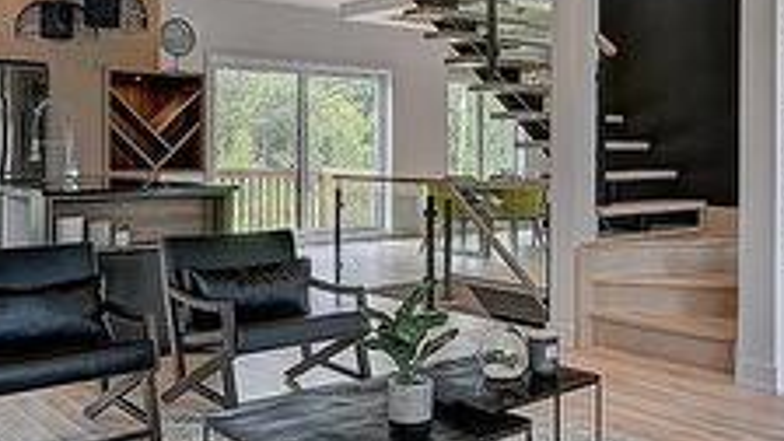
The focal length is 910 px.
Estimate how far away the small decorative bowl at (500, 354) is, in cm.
280.3
